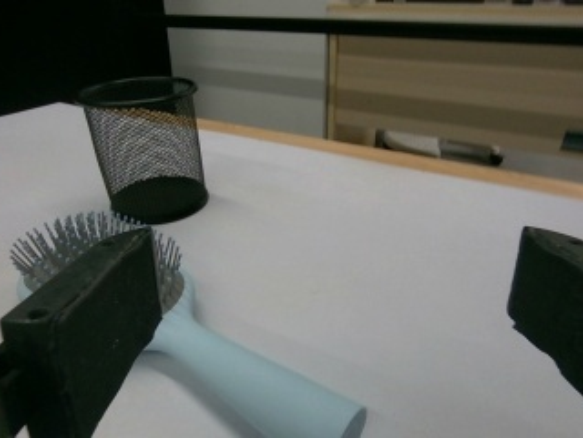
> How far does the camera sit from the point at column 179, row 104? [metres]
0.292 m
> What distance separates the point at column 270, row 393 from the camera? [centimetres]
16.3 cm
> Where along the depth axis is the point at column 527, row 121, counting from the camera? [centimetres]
124.5 cm
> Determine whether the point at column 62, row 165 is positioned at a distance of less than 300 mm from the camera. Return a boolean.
false
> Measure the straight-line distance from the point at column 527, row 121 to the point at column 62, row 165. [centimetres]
131.7 cm
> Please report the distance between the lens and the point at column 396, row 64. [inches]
53.7 in
